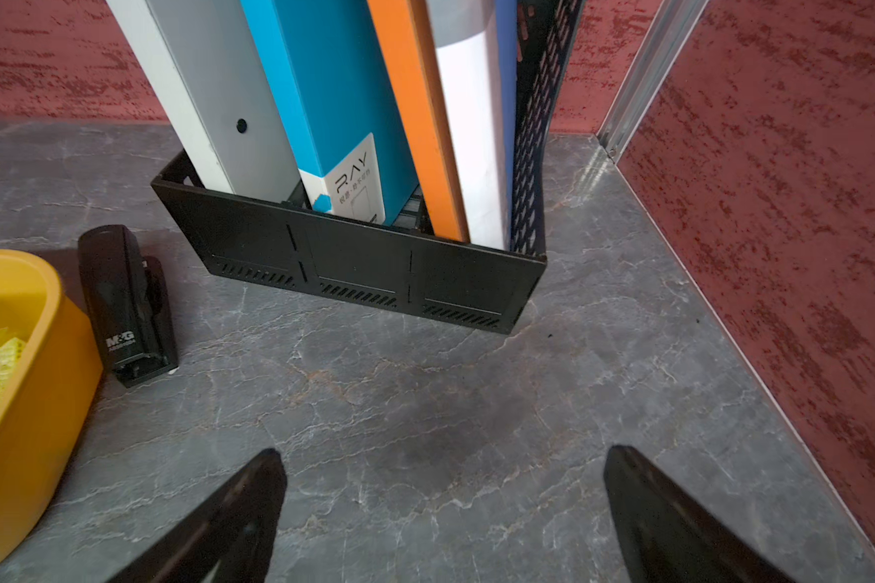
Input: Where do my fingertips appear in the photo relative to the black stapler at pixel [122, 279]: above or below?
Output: The fingertips appear below the black stapler at pixel [122, 279] in the photo.
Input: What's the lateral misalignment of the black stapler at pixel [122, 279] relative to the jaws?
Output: My estimate is 20.9 cm to the left.
